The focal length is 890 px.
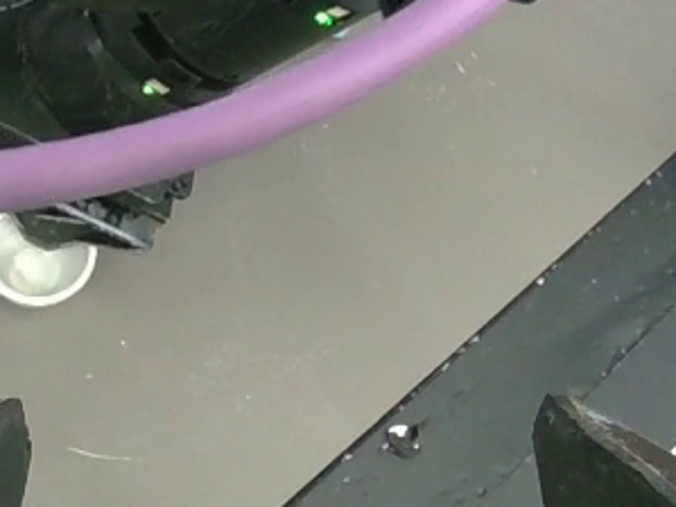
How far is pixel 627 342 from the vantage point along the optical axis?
19.05 inches

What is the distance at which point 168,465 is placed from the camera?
37.9 cm

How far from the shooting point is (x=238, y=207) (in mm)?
427

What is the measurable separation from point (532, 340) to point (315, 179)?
0.458 feet

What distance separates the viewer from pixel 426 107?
48.5cm

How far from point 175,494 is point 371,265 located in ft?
0.487

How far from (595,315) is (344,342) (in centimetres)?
14.6

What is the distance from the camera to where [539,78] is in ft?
1.707

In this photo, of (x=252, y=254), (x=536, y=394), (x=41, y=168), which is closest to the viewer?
(x=41, y=168)

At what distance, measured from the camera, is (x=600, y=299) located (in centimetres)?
48.7

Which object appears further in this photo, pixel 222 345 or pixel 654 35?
pixel 654 35

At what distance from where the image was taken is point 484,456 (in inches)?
17.04

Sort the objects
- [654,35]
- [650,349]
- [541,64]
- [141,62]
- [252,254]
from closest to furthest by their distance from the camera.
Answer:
[141,62], [252,254], [650,349], [541,64], [654,35]

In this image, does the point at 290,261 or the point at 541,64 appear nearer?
the point at 290,261

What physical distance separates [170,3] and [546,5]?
38.9cm

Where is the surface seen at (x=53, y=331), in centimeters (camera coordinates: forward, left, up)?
(37.7, 12.5, -3.4)

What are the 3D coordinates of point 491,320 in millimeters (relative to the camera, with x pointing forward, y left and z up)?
(461, -78, -35)

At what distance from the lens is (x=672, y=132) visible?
21.50 inches

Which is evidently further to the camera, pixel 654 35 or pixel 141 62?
pixel 654 35

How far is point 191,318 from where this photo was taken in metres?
0.402

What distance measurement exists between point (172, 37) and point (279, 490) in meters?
0.234

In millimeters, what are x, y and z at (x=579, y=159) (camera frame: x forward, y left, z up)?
(513, -135, 52)

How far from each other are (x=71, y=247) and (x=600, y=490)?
0.281m
